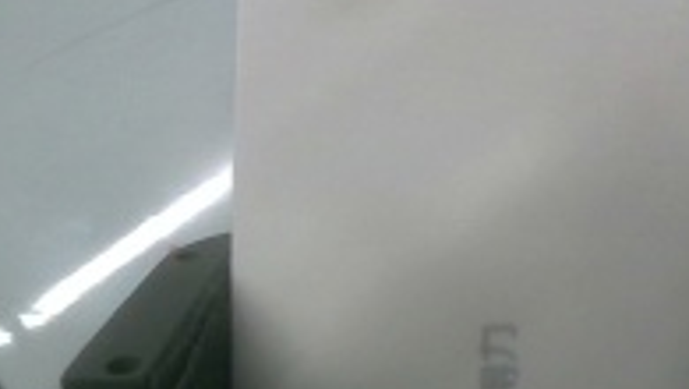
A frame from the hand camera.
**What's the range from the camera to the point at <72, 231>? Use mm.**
122

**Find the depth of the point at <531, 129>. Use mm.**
90

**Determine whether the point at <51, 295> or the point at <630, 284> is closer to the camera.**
point at <630, 284>

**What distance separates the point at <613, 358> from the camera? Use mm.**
85

